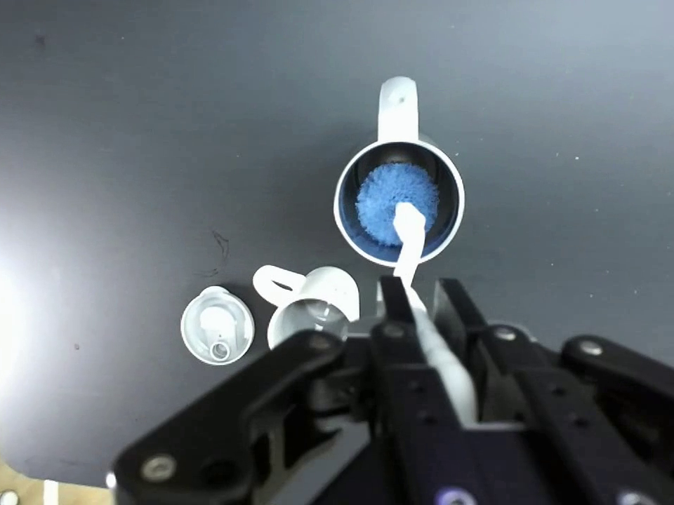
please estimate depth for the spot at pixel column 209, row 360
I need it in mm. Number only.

618

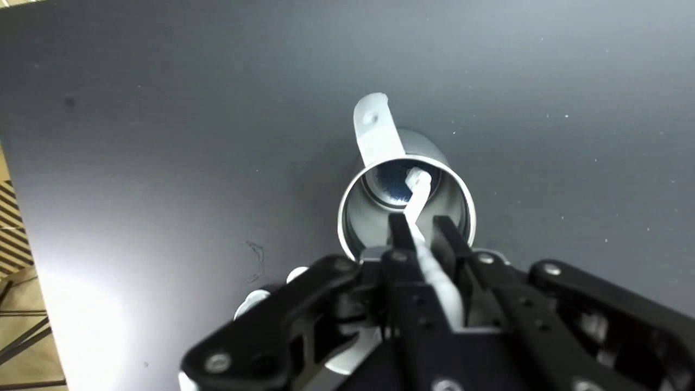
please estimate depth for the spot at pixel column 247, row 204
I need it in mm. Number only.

496

